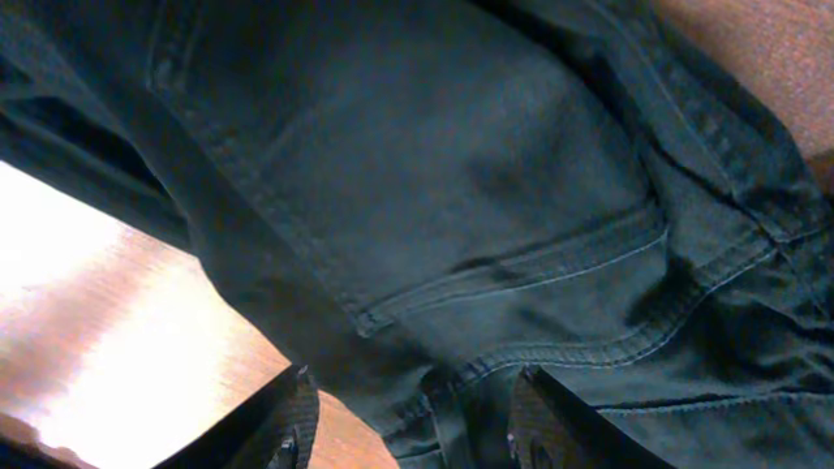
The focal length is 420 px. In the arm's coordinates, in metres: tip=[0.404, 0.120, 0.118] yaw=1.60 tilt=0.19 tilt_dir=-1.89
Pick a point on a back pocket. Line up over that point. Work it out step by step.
Back pocket: at (481, 196)
Going straight down, the gripper lands at: (460, 214)
Offset right in the picture ≈ 0.009 m
Offset up in the picture ≈ 0.010 m
Picture right, in the arm's axes = (cos(yaw), sin(yaw)) = (cos(1.60), sin(1.60)) = (-0.029, 1.000)
Picture up, in the arm's axes = (-sin(yaw), cos(yaw)) = (-1.000, -0.029)
Move = offset right × picture right + offset up × picture up = 0.009 × (-0.029, 1.000) + 0.010 × (-1.000, -0.029) = (-0.010, 0.009) m
New position = tip + move = (0.404, 0.120) + (-0.010, 0.009) = (0.394, 0.129) m
Distance to move = √((-0.010)² + 0.009²) = 0.013 m
Lined up before moving (within 0.02 m)? 0.013 < 0.02, so yes
